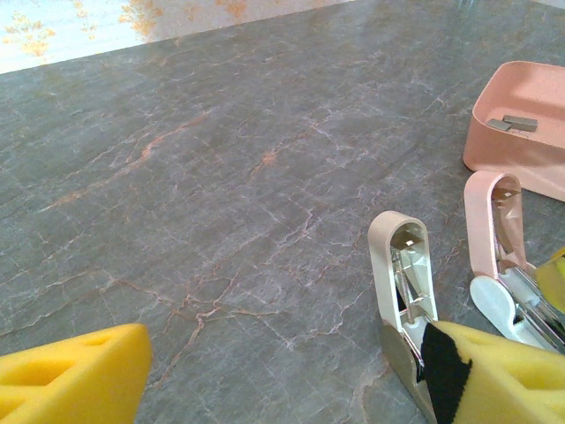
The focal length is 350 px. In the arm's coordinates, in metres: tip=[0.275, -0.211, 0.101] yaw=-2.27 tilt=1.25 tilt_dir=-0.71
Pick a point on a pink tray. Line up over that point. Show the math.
Pink tray: at (523, 88)
Going straight down, the gripper lands: below the picture
Error right in the picture ≈ 0.225 m
Error up in the picture ≈ 0.267 m
Picture right, in the arm's axes = (cos(yaw), sin(yaw)) = (cos(-2.27), sin(-2.27)) = (-0.644, -0.765)
Picture up, in the arm's axes = (-sin(yaw), cos(yaw)) = (0.765, -0.644)
Move = error right · picture right + error up · picture up = 0.225 · (-0.644, -0.765) + 0.267 · (0.765, -0.644) = (0.059, -0.344) m
Target = tip + move = (0.275, -0.211) + (0.059, -0.344) = (0.334, -0.555) m
Length of the move = √(0.059² + (-0.344)²) = 0.349 m
Lined up to begin with (within 0.02 m)? 0.349 ≥ 0.02, so no
